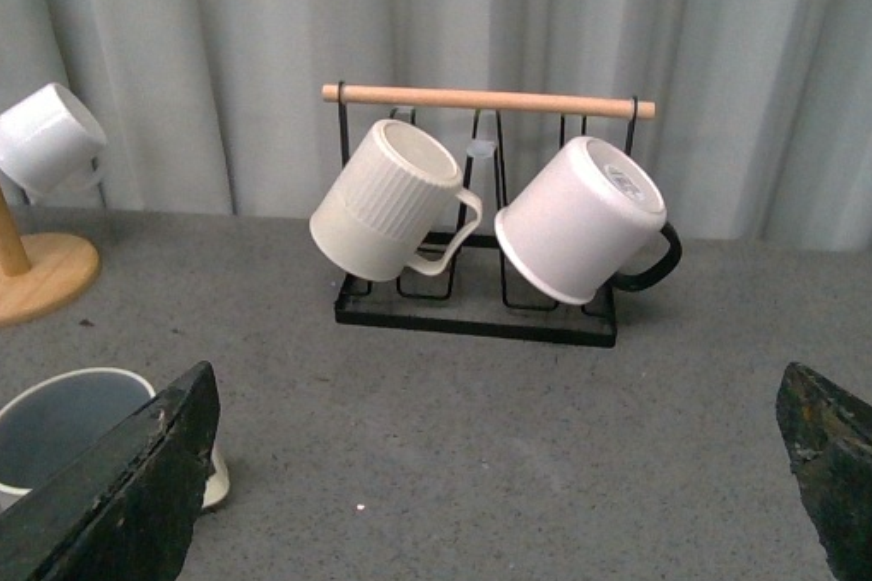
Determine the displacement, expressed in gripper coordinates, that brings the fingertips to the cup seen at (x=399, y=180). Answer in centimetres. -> Left 2.9 cm, down 13.7 cm and forward 34.5 cm.
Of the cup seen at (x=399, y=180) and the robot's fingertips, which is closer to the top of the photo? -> The cup seen at (x=399, y=180).
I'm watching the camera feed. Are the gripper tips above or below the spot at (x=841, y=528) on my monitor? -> Above.
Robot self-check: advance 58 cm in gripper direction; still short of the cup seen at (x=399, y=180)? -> No.
